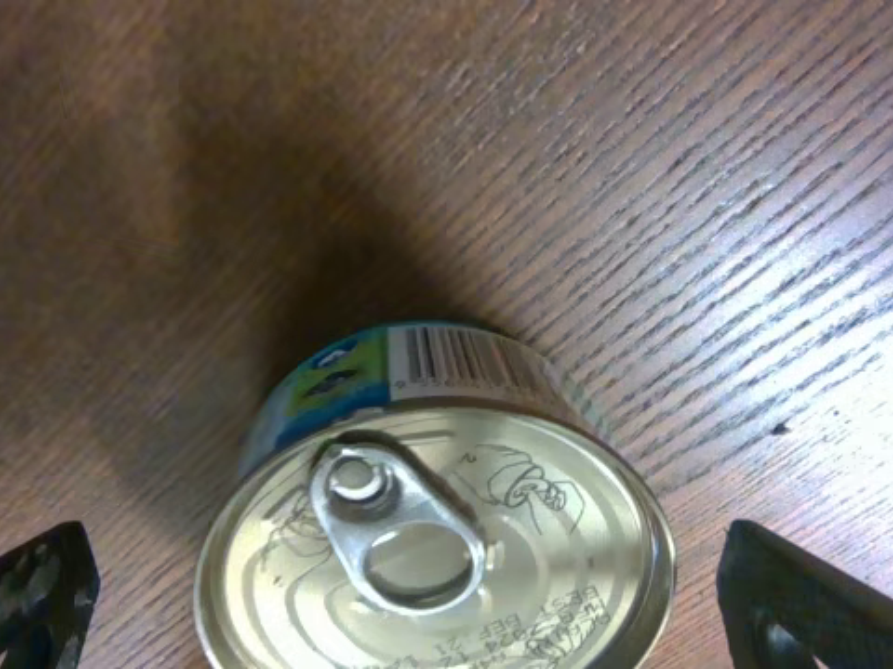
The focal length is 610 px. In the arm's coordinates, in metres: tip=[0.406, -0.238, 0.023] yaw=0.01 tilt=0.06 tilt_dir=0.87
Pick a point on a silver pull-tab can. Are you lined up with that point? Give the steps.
Silver pull-tab can: pixel (436, 539)
Going straight down, the gripper lands at: (410, 553)
Offset right in the image ≈ 0.004 m
Offset up in the image ≈ 0.004 m
Image right, in the arm's axes = (cos(yaw), sin(yaw)) = (cos(0.01), sin(0.01)) = (1.000, 0.010)
Image up, in the arm's axes = (-sin(yaw), cos(yaw)) = (-0.010, 1.000)
Move = offset right × image right + offset up × image up = 0.004 × (1.000, 0.010) + 0.004 × (-0.010, 1.000) = (0.004, 0.004) m
New position = tip + move = (0.406, -0.238) + (0.004, 0.004) = (0.410, -0.234) m
Length of the move = √(0.004² + 0.004²) = 0.006 m
Lined up (within 0.02 m)? 0.006 < 0.02, so yes
